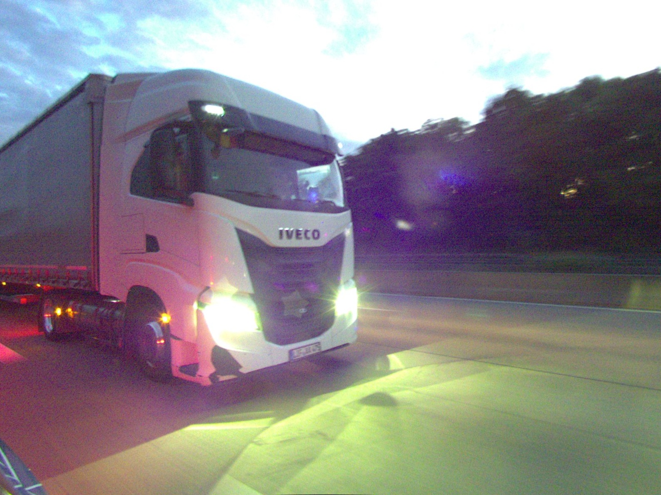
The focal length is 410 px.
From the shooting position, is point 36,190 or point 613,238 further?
point 613,238

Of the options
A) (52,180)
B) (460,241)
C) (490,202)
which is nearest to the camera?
(52,180)

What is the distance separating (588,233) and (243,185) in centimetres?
3404

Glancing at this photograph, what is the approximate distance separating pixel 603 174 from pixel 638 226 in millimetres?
5557

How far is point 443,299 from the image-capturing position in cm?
1279

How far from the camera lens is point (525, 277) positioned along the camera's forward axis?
12.4m

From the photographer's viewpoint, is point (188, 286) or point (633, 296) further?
point (633, 296)

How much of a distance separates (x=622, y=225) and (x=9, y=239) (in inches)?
1524

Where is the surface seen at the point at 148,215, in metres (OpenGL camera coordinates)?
(-2.51, 0.43, -5.64)

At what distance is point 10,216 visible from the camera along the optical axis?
8.69 m

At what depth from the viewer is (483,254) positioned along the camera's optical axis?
34241 mm

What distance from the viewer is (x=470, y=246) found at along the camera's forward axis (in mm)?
39512

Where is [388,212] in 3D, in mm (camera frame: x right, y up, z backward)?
(6701, 3869, -47190)

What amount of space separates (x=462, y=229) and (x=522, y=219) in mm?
5893

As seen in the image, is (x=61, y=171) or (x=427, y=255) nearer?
(x=61, y=171)

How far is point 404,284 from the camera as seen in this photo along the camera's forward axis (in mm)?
15001

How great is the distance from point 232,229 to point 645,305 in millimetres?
10316

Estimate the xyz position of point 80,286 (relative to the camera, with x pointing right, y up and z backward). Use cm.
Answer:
(-362, -54, -595)

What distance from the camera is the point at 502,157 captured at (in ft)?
117

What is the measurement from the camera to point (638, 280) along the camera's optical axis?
10606 millimetres

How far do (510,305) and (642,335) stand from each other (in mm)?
4308

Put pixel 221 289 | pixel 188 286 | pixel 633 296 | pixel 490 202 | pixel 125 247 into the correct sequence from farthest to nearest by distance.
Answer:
pixel 490 202 → pixel 633 296 → pixel 221 289 → pixel 188 286 → pixel 125 247

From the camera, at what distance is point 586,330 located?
7501mm
